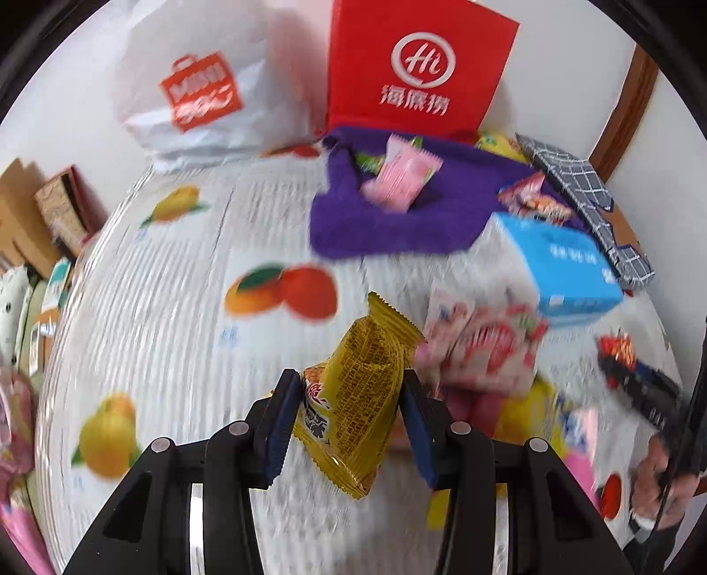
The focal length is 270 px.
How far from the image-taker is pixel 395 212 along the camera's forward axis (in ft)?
0.660

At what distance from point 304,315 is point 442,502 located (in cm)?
14.9

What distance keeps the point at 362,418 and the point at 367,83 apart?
1.218 feet

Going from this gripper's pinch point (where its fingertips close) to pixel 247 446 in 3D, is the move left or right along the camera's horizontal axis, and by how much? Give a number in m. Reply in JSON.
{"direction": "left", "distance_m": 0.030}

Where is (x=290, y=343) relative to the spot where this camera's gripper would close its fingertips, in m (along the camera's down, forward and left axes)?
(-0.012, 0.042, 0.037)

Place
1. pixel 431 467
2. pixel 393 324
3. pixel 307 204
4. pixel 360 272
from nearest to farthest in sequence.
1. pixel 431 467
2. pixel 393 324
3. pixel 360 272
4. pixel 307 204

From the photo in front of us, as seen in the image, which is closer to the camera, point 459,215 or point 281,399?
point 281,399

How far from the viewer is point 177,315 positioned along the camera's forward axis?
0.173m

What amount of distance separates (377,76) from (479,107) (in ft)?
0.511

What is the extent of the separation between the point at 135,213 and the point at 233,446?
0.313 m

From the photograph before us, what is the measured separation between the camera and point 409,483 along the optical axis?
0.127 m

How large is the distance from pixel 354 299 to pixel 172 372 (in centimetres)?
13.9

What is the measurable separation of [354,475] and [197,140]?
37.3cm

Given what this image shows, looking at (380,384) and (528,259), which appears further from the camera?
(528,259)

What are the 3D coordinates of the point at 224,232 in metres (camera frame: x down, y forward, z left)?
(-0.067, 0.222, 0.112)

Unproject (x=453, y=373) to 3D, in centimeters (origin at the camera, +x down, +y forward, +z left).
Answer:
(4.1, 15.5, -6.4)

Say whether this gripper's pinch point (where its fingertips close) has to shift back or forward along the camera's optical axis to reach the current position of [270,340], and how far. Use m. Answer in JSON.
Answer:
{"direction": "forward", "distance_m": 0.041}

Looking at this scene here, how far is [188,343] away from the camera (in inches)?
6.41

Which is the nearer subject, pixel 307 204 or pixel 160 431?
pixel 160 431

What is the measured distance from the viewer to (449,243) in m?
0.218

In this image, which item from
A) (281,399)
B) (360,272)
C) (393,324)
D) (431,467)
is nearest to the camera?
(431,467)

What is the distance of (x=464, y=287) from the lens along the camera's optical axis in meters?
0.215

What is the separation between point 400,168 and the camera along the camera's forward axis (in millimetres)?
216

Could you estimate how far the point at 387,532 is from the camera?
0.362 feet

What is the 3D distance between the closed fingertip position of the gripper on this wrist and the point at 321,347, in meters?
0.047

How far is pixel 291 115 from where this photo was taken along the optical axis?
281 millimetres

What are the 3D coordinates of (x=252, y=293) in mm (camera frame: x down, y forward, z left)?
(-10, 190, 70)
